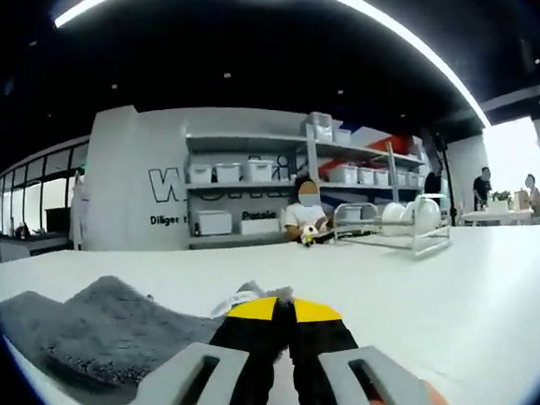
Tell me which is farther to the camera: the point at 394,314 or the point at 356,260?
the point at 356,260

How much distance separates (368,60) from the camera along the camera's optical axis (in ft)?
6.135

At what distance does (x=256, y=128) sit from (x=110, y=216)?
2.505 meters

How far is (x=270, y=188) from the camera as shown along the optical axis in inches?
108.93

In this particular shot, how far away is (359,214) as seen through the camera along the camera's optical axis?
2572 mm

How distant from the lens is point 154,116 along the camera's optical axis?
2.385 metres

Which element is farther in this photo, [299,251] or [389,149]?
[389,149]

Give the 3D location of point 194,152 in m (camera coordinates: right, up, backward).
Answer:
(-1.039, 0.687, -2.513)

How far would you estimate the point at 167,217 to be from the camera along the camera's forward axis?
7.789ft

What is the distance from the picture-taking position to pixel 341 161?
3.190 meters

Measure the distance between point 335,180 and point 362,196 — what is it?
905 millimetres

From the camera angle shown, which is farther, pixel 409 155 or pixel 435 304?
pixel 409 155

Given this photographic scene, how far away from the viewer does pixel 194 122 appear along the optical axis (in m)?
2.586

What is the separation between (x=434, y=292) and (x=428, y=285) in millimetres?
39

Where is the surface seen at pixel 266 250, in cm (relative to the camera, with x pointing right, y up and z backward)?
(-1.7, -20.8, -83.7)

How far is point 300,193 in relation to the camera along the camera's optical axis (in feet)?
6.301

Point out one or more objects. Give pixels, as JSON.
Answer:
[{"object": "wire dish rack", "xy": [390, 227]}, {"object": "towel", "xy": [110, 321]}]

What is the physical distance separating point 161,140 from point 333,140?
2420mm
